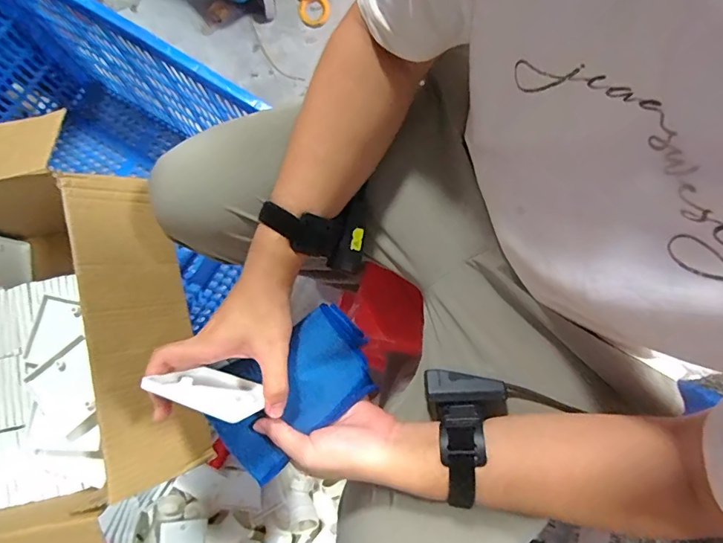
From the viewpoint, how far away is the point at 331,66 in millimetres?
361

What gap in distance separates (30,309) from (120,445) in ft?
0.73

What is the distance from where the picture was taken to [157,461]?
463mm

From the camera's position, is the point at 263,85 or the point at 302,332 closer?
the point at 302,332

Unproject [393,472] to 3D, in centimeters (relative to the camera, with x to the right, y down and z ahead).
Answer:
(2.6, 16.1, 34.9)

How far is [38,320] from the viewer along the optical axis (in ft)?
1.73

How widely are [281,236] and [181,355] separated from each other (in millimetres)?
127

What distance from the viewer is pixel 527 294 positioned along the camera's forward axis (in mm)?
408

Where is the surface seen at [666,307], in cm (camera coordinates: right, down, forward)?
(17.8, 2.1, 25.4)

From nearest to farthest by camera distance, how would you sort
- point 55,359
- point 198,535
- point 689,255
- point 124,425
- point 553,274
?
point 689,255 → point 553,274 → point 124,425 → point 55,359 → point 198,535

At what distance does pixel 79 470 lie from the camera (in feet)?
1.64

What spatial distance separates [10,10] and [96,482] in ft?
2.87

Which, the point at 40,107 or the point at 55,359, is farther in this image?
the point at 40,107

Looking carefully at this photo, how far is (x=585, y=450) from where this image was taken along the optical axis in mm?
325

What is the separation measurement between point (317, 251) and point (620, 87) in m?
0.26

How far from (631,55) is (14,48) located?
3.689ft

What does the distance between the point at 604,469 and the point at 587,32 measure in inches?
11.19

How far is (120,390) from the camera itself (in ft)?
1.47

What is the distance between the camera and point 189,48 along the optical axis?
1.17 metres

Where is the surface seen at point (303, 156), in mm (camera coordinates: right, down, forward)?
(-49, -96, 364)

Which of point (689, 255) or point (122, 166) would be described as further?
point (122, 166)

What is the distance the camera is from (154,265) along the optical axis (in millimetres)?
521

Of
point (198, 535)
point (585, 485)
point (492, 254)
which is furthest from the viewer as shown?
point (198, 535)
